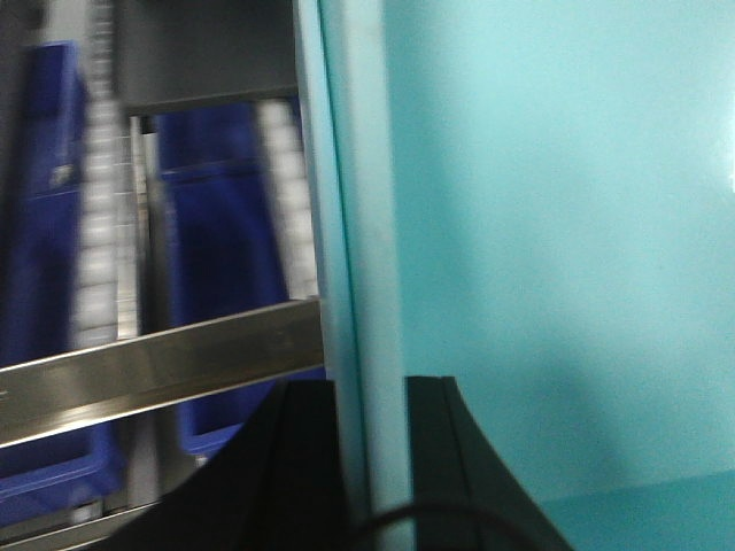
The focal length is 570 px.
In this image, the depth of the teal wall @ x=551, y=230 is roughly 7in.
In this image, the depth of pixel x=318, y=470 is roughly 3in.
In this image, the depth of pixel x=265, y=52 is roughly 21in.
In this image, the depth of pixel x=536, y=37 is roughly 8in.
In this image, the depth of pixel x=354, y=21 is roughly 3in.
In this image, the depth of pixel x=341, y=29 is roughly 3in.
